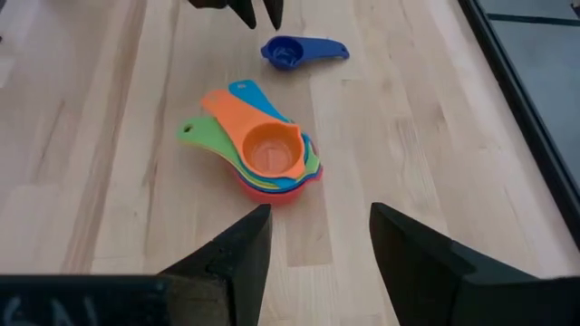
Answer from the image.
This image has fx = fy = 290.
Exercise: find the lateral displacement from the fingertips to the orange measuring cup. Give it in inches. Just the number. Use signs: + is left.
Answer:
1.4
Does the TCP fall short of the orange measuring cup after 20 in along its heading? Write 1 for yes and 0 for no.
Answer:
0
